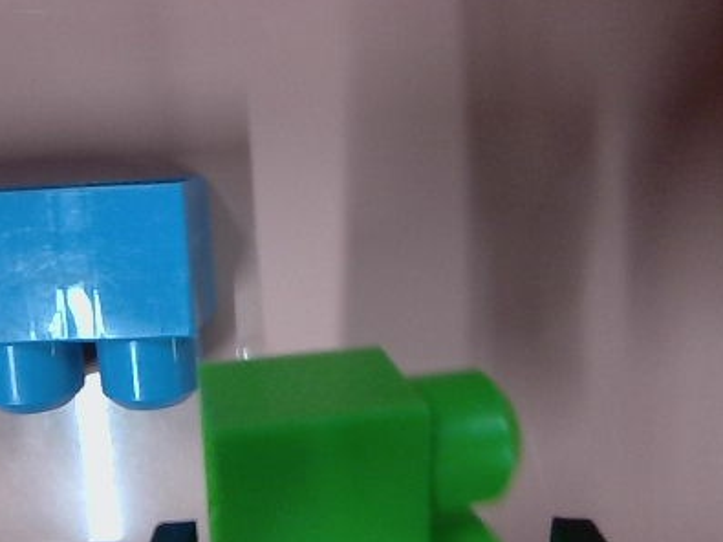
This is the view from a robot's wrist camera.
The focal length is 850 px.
In the real scene, the surface at (79, 456) and the surface at (22, 151) are separated by 9cm, point to point.
The segment joining the surface at (548, 378) and the surface at (39, 30) has a length of 17cm.
The surface at (328, 8) appears at a camera distance of 23cm.
